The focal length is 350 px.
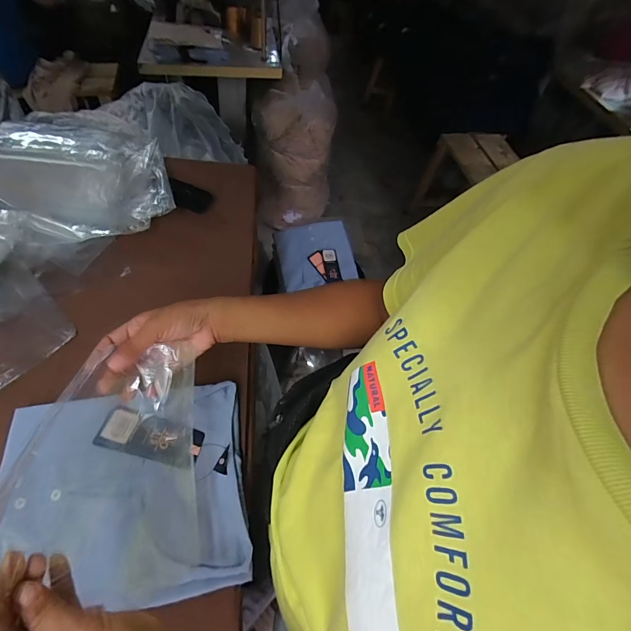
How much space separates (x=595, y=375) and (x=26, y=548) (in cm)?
49.3

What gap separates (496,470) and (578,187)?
0.506 feet

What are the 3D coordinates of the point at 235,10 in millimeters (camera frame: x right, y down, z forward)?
(-301, -1139, 1204)

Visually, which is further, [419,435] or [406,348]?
[406,348]

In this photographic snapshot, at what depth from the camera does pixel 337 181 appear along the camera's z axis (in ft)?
6.547

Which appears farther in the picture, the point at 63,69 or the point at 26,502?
the point at 63,69

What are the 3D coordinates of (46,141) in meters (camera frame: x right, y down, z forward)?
(-0.524, -0.341, 0.617)

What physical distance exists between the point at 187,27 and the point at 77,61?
0.801 m

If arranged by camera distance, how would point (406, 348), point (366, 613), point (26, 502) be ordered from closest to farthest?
point (366, 613) → point (406, 348) → point (26, 502)

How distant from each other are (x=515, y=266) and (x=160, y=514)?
0.420 meters

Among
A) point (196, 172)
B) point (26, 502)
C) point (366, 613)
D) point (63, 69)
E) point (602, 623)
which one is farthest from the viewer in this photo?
point (63, 69)

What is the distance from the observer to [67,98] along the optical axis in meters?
1.409

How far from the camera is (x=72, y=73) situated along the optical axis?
56.57 inches

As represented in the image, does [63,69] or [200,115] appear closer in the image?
[200,115]

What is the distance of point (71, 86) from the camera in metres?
1.399

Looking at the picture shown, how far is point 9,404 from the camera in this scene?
0.453m

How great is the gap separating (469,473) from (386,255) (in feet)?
5.535

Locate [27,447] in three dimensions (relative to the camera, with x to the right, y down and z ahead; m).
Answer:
(-0.339, 0.153, 0.397)

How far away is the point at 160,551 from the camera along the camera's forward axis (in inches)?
14.89

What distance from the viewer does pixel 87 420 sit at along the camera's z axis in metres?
0.421

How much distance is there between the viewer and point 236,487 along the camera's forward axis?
1.416ft

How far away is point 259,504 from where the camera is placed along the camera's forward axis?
60.4cm

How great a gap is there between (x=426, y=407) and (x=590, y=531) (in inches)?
3.52
